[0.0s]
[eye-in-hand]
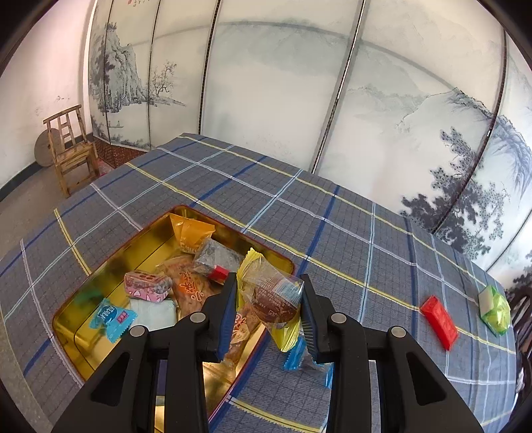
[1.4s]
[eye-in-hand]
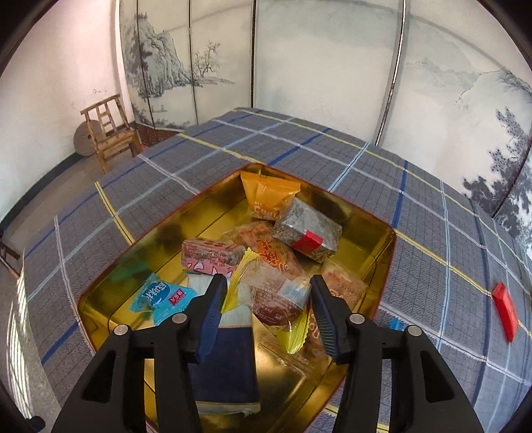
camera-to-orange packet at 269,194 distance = 21 cm.
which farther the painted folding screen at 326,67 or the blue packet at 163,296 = The painted folding screen.
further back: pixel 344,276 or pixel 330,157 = Pixel 330,157.
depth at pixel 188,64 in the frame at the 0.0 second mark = 61 cm.
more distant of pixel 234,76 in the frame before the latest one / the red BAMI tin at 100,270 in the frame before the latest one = Pixel 234,76 in the frame before the latest one.
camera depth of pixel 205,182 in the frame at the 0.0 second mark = 40 cm.
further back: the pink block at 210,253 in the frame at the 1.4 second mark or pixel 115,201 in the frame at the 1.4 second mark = Pixel 115,201 in the frame at the 1.4 second mark.
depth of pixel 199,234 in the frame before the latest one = 24 cm.
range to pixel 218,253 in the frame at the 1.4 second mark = 16 cm.
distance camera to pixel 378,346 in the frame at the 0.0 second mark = 6 cm.
